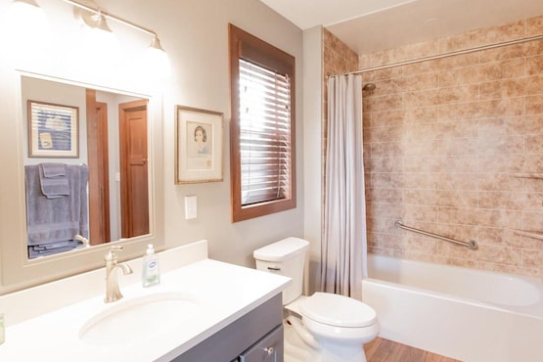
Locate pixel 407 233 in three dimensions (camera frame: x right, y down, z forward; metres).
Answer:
(1.31, 0.50, 2.92)

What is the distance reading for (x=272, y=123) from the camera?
222cm

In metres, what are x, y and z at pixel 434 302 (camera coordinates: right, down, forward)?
(1.13, 0.84, 2.10)

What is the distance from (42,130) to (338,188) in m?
1.89

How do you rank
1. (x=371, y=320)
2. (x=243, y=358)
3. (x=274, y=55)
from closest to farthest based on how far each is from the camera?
(x=243, y=358), (x=371, y=320), (x=274, y=55)

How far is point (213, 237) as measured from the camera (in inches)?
68.2

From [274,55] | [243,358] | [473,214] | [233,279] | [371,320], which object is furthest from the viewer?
[473,214]

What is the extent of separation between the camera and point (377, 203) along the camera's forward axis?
307 cm

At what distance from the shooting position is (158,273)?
1319 millimetres

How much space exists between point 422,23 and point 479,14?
386 millimetres

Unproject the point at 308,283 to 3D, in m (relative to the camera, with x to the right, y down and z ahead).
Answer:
(0.31, 0.84, 2.50)

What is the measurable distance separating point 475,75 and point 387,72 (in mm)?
723

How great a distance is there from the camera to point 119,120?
130 centimetres

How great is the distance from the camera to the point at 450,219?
106 inches

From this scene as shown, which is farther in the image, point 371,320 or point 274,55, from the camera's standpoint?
point 274,55

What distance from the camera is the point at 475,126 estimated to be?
2.55m

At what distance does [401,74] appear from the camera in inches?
113

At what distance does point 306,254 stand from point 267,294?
1.03 m

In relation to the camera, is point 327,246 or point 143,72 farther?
point 327,246

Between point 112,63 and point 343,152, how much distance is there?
5.56 feet

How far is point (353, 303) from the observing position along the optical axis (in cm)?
186

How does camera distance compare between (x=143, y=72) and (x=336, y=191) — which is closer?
(x=143, y=72)

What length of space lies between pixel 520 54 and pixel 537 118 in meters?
0.52
